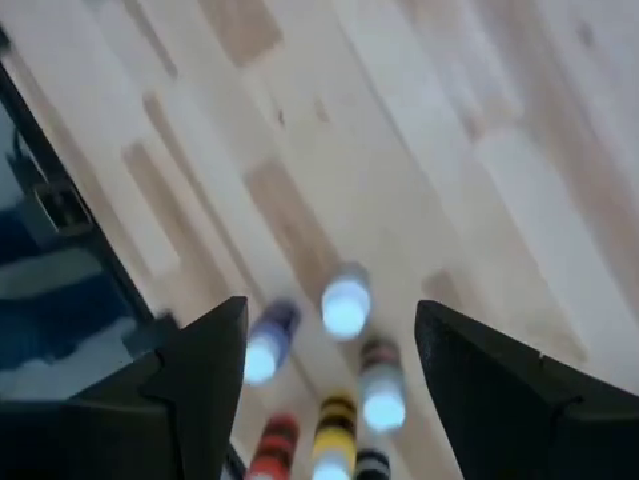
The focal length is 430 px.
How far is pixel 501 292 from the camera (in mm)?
363

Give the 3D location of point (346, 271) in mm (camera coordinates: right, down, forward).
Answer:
(23, 27, 374)

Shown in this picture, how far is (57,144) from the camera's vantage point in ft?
1.26

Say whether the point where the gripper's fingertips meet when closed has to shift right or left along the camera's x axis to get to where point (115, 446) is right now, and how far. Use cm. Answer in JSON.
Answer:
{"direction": "left", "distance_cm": 2.5}

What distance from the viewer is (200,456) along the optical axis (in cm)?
7.1

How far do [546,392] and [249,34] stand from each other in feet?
1.17

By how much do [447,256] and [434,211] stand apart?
39mm

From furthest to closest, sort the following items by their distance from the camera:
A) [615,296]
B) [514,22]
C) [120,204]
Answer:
[120,204] > [615,296] > [514,22]

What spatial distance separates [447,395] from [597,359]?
346 millimetres

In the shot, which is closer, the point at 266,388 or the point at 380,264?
the point at 380,264

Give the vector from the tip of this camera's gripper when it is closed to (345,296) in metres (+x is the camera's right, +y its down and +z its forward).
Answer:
(0.012, 0.018, 0.175)

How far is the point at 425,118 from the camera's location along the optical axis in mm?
347

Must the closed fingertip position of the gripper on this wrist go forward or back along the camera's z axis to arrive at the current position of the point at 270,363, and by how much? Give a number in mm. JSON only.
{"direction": "forward", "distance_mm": 180}

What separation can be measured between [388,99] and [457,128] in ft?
0.19

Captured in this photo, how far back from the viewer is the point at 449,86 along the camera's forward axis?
0.34 meters

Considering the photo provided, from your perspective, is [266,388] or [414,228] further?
[266,388]

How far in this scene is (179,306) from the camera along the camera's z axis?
0.40 metres

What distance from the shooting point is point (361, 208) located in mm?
364

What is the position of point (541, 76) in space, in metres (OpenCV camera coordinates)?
(0.166, -0.122, 0.333)

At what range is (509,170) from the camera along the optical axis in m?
0.35

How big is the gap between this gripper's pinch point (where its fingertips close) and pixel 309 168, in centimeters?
26.6

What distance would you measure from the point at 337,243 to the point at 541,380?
30.6cm

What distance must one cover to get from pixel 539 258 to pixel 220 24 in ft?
1.05

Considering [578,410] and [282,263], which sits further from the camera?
[282,263]

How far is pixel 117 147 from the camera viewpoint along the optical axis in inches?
14.93

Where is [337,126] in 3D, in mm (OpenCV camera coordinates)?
(14, -93, 355)

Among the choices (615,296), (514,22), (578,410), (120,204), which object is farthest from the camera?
(120,204)
